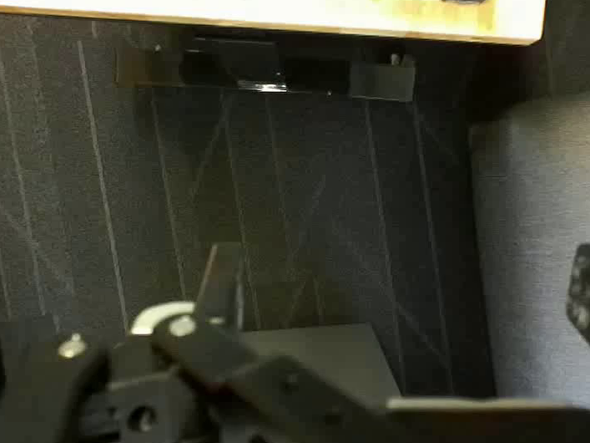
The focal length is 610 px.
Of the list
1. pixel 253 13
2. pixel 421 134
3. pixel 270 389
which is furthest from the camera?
pixel 421 134

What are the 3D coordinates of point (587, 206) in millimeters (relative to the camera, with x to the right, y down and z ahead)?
(478, -24, 1008)

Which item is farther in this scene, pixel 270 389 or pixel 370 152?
pixel 370 152

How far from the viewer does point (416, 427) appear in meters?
0.089

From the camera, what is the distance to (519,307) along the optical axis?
1.129 metres

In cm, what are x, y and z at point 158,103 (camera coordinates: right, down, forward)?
(-31.0, -26.8, 137.6)

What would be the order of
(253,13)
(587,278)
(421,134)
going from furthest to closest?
(421,134), (253,13), (587,278)

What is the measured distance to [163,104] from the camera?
1.376 meters

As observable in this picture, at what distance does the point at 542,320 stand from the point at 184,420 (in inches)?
42.15

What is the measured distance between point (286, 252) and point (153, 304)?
33.2 centimetres

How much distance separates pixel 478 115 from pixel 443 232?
0.272 metres

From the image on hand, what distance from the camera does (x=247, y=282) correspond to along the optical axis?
1.408 m

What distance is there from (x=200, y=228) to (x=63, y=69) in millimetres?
476

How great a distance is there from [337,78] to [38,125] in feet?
2.254

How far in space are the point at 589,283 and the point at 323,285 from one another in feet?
4.132

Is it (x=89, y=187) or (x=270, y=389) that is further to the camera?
(x=89, y=187)

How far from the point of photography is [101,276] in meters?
1.416

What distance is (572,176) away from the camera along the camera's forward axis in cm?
101.6

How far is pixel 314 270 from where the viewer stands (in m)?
1.402

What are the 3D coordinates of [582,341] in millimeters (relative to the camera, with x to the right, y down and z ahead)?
(477, 199, 1030)

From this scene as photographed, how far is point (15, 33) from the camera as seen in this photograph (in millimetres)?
1370

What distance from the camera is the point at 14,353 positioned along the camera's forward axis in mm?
1430
